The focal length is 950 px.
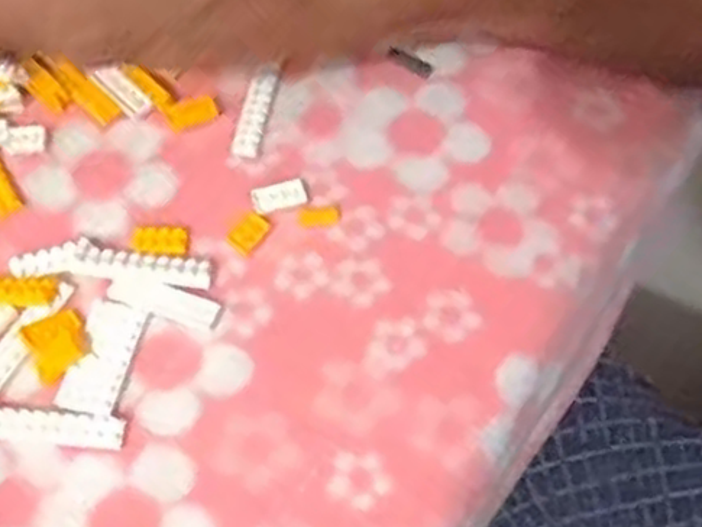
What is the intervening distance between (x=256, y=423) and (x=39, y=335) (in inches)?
2.58

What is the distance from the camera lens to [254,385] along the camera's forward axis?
0.273 metres

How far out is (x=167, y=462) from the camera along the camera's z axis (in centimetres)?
26.4

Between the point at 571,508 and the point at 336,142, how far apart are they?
28.3 centimetres

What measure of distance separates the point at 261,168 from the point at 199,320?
2.12 inches

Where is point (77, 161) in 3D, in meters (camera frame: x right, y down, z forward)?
(-0.086, -0.032, 0.303)

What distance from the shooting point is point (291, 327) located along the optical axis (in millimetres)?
281

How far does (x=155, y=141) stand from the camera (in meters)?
0.305

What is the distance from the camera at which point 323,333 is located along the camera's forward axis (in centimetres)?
28.0

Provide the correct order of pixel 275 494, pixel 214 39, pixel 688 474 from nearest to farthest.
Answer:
pixel 214 39 < pixel 275 494 < pixel 688 474

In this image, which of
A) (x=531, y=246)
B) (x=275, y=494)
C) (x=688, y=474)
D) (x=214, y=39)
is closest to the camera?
(x=214, y=39)

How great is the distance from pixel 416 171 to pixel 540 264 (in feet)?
0.161

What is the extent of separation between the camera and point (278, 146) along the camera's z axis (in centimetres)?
30.5

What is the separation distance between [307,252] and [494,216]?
0.196ft

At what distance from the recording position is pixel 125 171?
0.993 feet

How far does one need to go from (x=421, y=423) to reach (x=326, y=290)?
4.9 cm

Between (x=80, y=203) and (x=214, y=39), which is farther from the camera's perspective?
(x=80, y=203)

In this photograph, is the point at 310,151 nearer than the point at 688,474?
Yes

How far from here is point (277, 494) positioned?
0.260 meters

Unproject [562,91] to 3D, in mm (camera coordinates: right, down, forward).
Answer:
(71, -58, 315)

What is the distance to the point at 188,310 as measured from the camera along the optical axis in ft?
0.914

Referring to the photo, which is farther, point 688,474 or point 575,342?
point 688,474

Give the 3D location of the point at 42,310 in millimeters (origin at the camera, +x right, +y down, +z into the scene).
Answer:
(-87, 13, 274)
